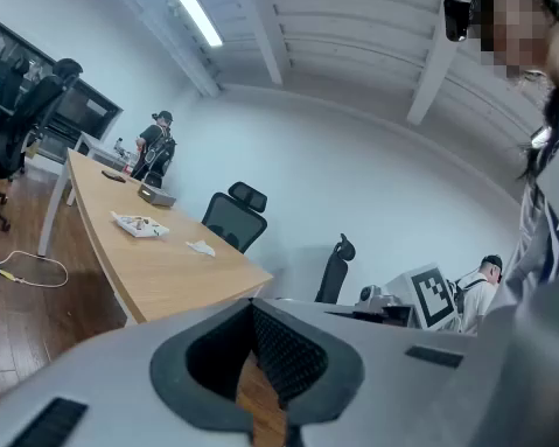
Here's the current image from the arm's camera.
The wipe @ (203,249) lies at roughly 0.64 m from the camera.
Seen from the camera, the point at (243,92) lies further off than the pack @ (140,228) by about 1.95 m.
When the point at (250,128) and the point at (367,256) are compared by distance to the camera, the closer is the point at (367,256).
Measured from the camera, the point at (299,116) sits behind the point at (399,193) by 0.38 m.
